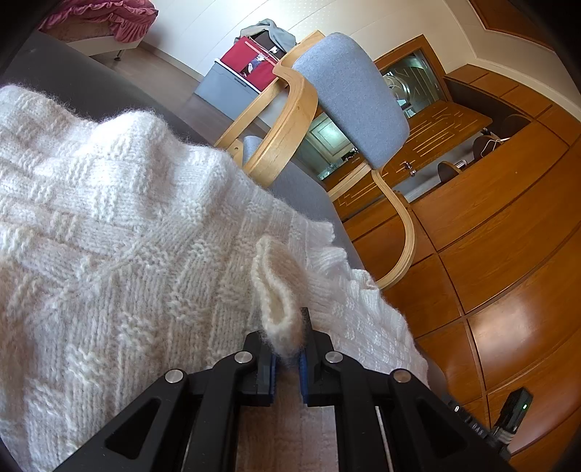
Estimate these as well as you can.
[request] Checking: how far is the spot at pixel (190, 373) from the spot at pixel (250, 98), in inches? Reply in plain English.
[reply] The direct distance between the spot at pixel (190, 373) and the spot at pixel (250, 98) works out to 71 in.
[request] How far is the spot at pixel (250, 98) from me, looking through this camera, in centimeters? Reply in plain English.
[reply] The spot at pixel (250, 98) is at a depth of 137 cm.
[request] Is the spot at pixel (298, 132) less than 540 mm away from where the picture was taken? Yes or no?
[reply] Yes.
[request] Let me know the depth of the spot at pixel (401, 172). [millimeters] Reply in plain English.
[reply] From the viewpoint of this photo, the spot at pixel (401, 172) is 1602 mm away.
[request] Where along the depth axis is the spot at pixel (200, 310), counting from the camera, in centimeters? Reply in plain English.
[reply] From where the picture was taken, the spot at pixel (200, 310) is about 9 cm away.
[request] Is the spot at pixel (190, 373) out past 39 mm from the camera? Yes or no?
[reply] Yes.
